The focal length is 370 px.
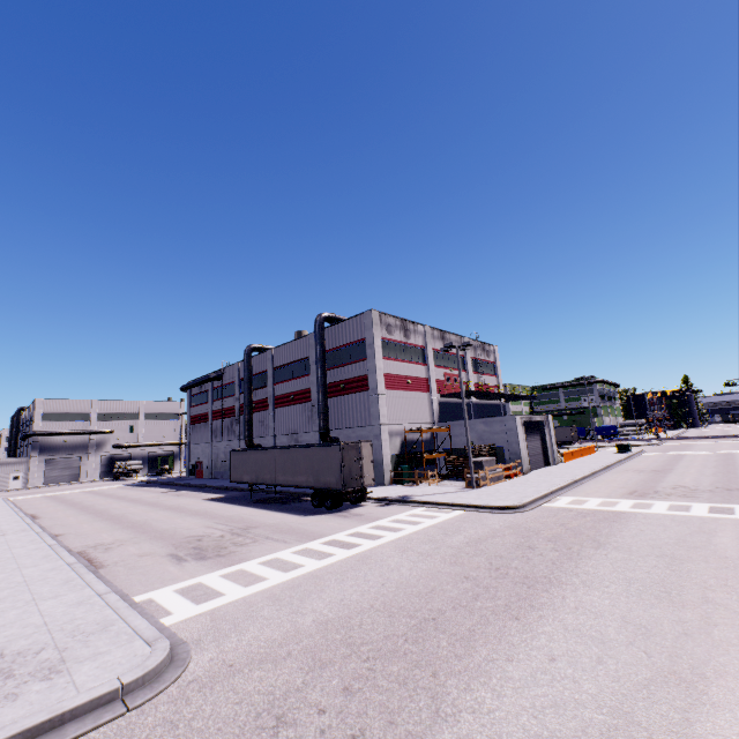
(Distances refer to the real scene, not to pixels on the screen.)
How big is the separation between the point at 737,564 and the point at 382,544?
10.6 meters

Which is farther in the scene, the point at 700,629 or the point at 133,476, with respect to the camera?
the point at 133,476

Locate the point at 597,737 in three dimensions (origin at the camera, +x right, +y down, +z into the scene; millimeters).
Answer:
(3016, 4864, 4887)

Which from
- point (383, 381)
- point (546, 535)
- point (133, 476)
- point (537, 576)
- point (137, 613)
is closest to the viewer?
point (137, 613)

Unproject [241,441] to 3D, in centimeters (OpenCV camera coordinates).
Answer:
(-1604, 907, 4644)

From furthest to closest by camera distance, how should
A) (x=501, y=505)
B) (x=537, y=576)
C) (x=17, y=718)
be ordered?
(x=501, y=505)
(x=537, y=576)
(x=17, y=718)

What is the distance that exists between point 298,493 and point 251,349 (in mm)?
20771

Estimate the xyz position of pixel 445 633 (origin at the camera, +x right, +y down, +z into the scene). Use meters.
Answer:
(1.58, 5.49, 7.70)

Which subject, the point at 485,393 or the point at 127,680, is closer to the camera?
the point at 127,680

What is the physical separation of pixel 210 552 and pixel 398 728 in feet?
40.0

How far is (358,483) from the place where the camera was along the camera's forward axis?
72.4 feet

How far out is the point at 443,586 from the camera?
397 inches

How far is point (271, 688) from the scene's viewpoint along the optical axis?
250 inches

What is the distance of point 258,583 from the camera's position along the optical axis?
11.3 metres

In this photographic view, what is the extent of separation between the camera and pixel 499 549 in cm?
1286

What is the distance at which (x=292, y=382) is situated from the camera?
39.9m

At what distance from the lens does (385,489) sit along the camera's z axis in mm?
28016

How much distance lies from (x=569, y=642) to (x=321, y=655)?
188 inches

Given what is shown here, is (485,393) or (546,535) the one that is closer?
(546,535)

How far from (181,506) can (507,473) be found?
25092 mm

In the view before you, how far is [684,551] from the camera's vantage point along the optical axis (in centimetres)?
1136

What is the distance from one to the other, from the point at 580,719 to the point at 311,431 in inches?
1302

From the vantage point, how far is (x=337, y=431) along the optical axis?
34.3 metres
